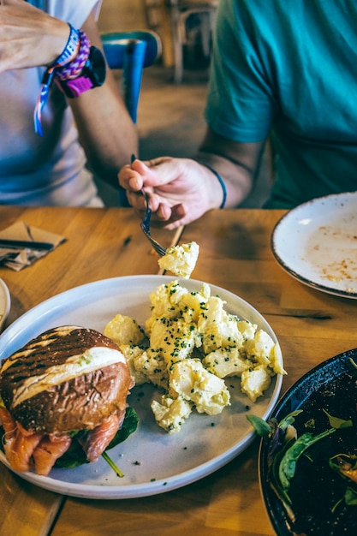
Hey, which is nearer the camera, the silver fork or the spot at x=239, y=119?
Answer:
The silver fork sits closer.
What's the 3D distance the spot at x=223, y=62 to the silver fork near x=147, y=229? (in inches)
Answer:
Close to 12.0 in.
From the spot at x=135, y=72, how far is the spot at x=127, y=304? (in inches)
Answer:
18.1 in or so.
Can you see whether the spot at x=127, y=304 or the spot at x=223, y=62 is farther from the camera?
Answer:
The spot at x=223, y=62, it's more distant.
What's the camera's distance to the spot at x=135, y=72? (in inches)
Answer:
Somewhere near 43.3 in.
